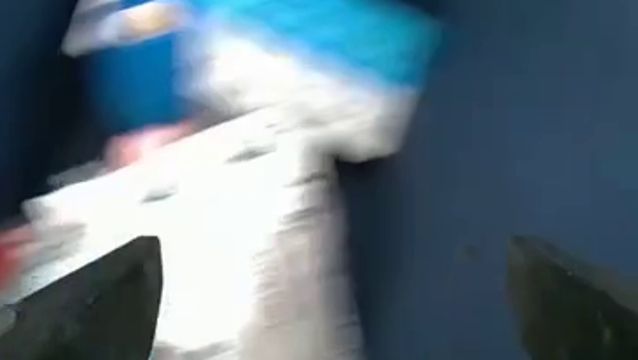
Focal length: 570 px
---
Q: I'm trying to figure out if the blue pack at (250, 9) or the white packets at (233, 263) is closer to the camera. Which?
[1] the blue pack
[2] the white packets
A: [2] the white packets
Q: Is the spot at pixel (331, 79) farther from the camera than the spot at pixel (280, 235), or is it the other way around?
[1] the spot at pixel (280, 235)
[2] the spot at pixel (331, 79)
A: [2] the spot at pixel (331, 79)
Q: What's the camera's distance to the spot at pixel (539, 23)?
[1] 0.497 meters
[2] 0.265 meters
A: [2] 0.265 meters
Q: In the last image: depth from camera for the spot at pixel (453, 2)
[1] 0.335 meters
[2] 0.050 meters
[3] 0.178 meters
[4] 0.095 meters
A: [1] 0.335 meters
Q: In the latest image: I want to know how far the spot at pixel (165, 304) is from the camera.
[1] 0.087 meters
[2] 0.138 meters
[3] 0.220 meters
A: [3] 0.220 meters
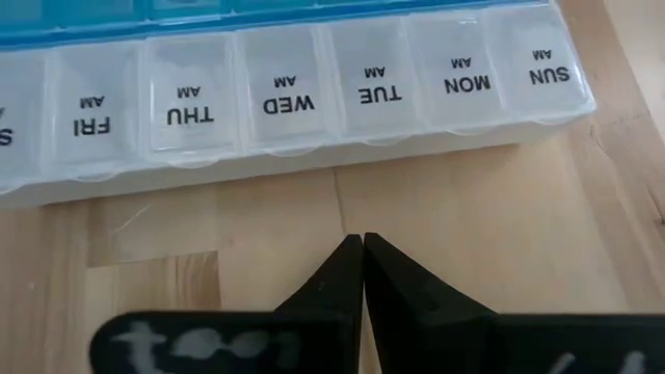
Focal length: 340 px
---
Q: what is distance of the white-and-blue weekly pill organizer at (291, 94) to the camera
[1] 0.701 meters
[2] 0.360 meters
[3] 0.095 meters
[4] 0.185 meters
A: [3] 0.095 meters
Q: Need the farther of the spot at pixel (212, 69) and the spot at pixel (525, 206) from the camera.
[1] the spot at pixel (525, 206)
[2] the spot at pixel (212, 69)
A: [1] the spot at pixel (525, 206)
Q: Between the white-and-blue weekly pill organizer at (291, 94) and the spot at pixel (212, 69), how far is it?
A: 0.024 meters
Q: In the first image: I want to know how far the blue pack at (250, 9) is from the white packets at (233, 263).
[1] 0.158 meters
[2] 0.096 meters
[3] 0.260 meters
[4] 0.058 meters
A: [1] 0.158 meters
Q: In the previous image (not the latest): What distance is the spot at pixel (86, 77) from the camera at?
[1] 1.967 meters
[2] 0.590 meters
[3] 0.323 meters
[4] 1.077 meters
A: [3] 0.323 meters
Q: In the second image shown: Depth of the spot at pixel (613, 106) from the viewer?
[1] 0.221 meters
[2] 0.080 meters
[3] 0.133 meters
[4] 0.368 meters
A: [3] 0.133 meters
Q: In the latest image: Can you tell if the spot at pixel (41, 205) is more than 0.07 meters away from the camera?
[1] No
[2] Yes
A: [2] Yes
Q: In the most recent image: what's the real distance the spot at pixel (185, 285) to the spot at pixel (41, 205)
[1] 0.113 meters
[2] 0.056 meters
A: [2] 0.056 meters
